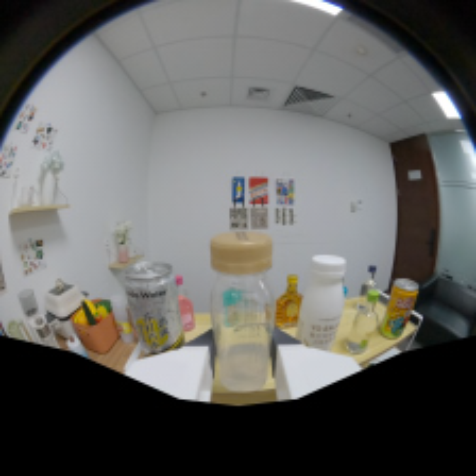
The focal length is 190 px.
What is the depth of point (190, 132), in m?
1.839
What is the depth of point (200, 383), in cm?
6.1
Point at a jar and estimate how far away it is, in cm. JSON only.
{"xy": [241, 298], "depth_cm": 8.8}
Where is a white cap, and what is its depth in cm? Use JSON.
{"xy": [321, 264], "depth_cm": 17.2}
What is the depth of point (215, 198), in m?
1.955
